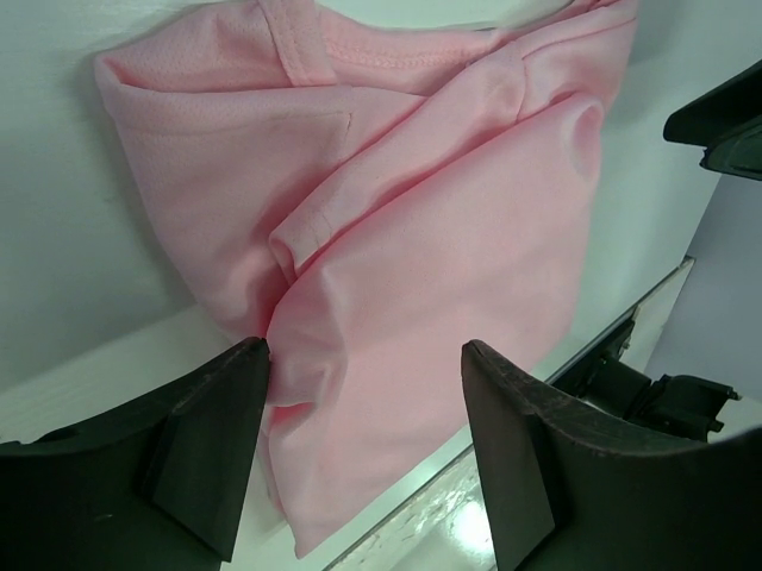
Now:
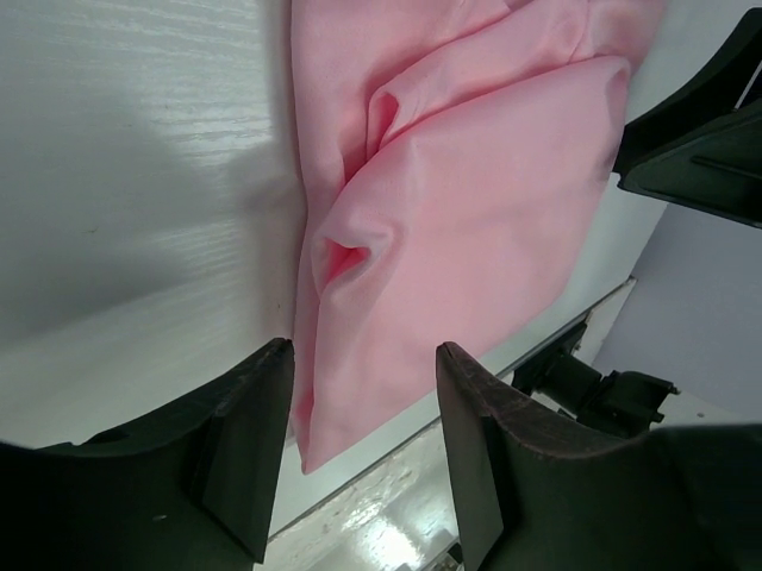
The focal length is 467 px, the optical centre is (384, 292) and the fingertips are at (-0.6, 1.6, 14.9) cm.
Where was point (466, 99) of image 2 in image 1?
[390, 198]
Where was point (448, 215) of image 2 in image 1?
[394, 318]
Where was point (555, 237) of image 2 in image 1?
[536, 294]
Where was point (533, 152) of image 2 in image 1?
[487, 226]
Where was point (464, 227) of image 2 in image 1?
[419, 320]
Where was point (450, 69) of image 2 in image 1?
[359, 181]
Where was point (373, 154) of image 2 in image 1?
[292, 282]
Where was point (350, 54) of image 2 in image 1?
[225, 215]
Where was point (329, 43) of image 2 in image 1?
[194, 219]
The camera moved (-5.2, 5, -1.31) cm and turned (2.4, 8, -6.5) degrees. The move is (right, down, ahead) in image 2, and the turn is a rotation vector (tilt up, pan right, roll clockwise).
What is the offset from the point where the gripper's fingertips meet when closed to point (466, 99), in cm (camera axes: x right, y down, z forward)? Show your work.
Same point in image 1: (390, 198)
Lens distortion: small
With the camera's turn undone = (390, 198) rotated by (-2.4, -8, 6.5) degrees = (334, 215)
Shift in x = 334 - 466 = -132 px
Pixels from centre = 334 - 384 = -50 px
Depth = (focal length × move right - pixels from centre × move ahead) / shift = (467 × (-5.2) - (-50) × (-1.31)) / (-132) = (-2428.4 - 65.5) / (-132) = -2493.9 / (-132) = 18.9 cm
Right of the camera = (x - centre x) × depth / focal length = (466 - 384) × 18.9 / 467 = 3.3 cm
Down from the camera = (y - centre y) × depth / focal length = (99 - 292) × 18.9 / 467 = -7.8 cm
Offset = (right, down, depth) - fingertips = (3.3, -7.8, 18.9) - (-0.6, 1.6, 14.9) = (3.9, -9.4, 4.0) cm
Is that point where the fingertips would close? no
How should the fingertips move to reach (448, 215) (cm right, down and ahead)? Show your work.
Same point in image 1: (394, 318)
Lens distortion: small
With the camera's turn undone = (394, 318) rotated by (-2.4, -8, 6.5) degrees = (324, 335)
Shift in x = 324 - 448 = -124 px
Pixels from centre = 324 - 384 = -60 px
Depth = (focal length × move right - pixels from centre × move ahead) / shift = (467 × (-5.2) - (-60) × (-1.31)) / (-124) = (-2428.4 - 78.6) / (-124) = -2507 / (-124) = 20.2 cm
Right of the camera = (x - centre x) × depth / focal length = (448 - 384) × 20.2 / 467 = 2.8 cm
Down from the camera = (y - centre y) × depth / focal length = (215 - 292) × 20.2 / 467 = -3.3 cm
Offset = (right, down, depth) - fingertips = (2.8, -3.3, 20.2) - (-0.6, 1.6, 14.9) = (3.4, -4.9, 5.3) cm
Is that point where the fingertips would close? no
